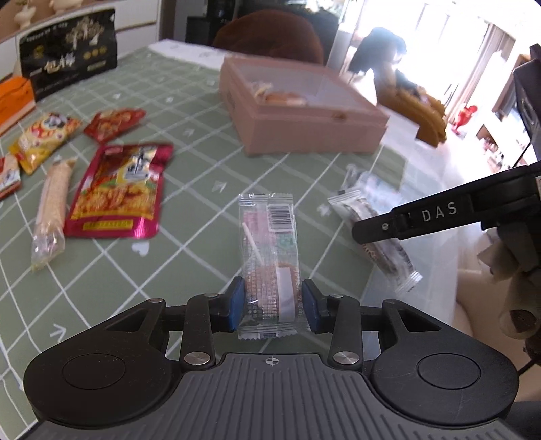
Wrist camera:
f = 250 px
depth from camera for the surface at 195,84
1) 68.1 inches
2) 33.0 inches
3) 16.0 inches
3
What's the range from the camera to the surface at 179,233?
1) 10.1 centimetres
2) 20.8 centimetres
2
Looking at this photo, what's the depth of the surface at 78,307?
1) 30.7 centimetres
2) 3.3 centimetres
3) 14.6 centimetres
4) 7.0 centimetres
3
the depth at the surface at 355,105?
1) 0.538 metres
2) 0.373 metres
2
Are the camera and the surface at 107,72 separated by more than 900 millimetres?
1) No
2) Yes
1
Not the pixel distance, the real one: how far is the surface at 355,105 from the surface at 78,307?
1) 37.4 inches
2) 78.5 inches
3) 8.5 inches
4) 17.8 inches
4
